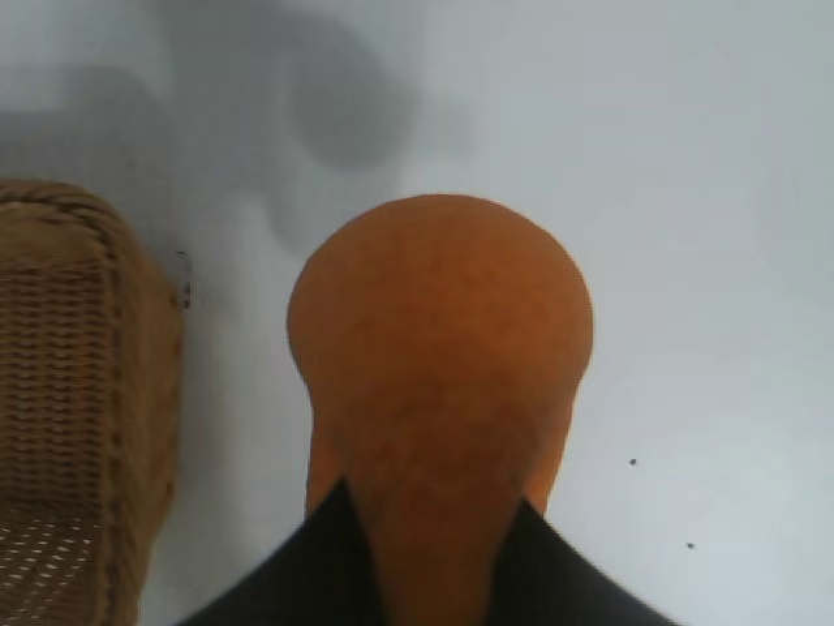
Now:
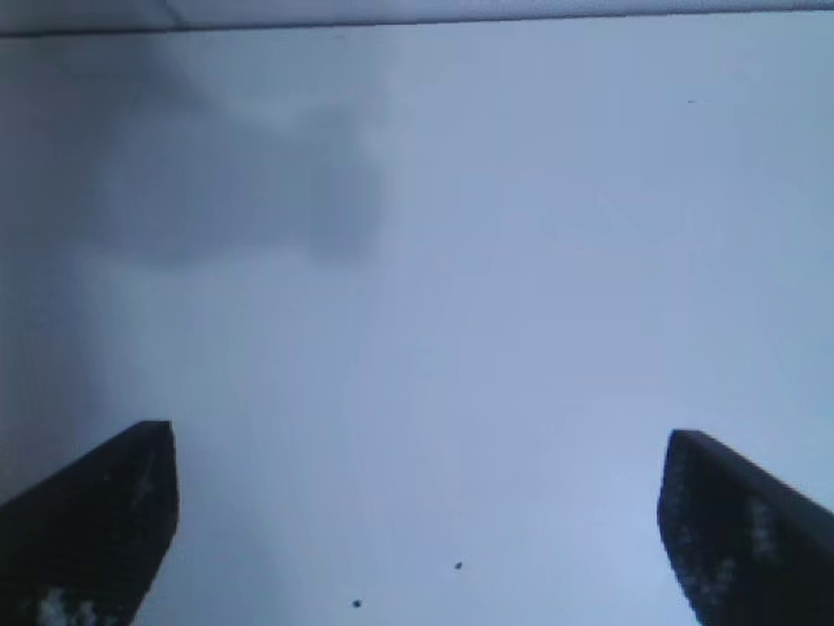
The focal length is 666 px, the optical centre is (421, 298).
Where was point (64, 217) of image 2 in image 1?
[269, 58]
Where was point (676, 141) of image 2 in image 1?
out of view
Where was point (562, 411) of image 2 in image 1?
[725, 312]
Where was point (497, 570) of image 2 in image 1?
[631, 455]
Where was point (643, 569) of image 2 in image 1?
[782, 480]
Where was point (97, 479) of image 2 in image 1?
on the gripper
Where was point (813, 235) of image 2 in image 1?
out of view
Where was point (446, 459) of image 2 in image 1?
[597, 341]
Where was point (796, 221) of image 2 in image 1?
out of view
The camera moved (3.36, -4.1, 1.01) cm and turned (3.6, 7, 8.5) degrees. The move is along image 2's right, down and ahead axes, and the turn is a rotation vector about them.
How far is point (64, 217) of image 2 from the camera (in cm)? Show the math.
Match in image 1: (269, 58)
Lens distortion: small
Corrected for the turn = (269, 58) rotated by (-3.6, -7, -8.5) degrees = (153, 127)
Parallax in y = 127 - 217 = -90 px
Pixels from centre = 127 - 298 = -171 px
Depth = (focal length × move down - pixels from centre × move ahead) / parallax = (666 × (-4.1) - (-171) × 1.01) / (-90) = (-2730.6 - (-172.71)) / (-90) = -2557.89 / (-90) = 28.4 cm
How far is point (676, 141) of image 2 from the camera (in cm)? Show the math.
Match in image 1: out of view, so can't triangulate
Depth by eye ≈ 28.8 cm
